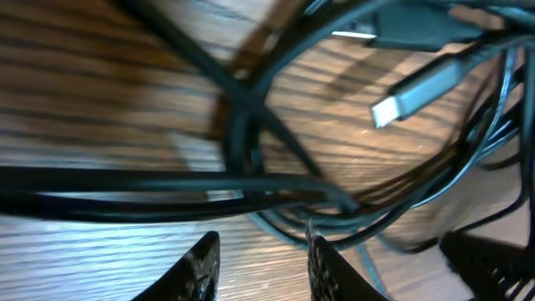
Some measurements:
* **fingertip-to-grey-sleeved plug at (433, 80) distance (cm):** 8.5
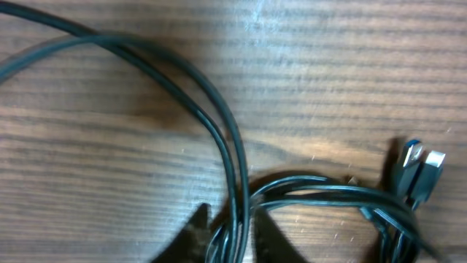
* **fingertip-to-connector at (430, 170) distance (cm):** 12.1
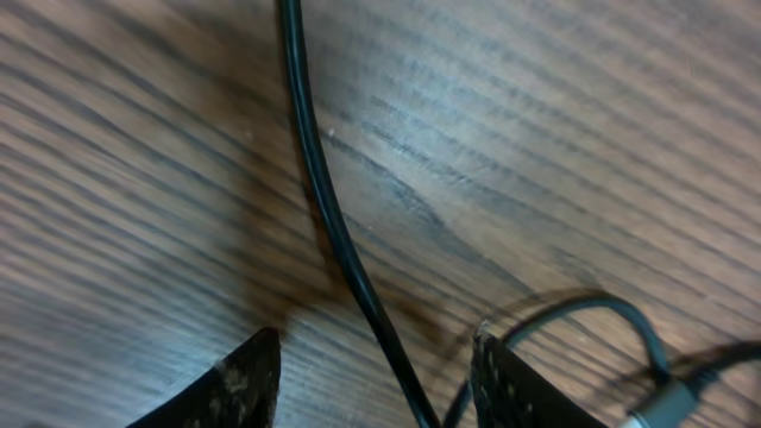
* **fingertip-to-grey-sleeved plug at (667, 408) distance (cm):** 10.8
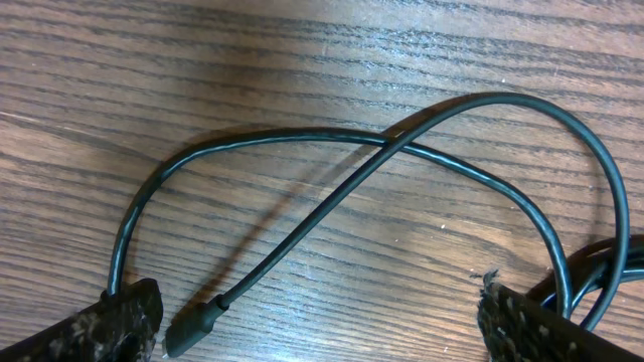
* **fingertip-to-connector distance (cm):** 6.8
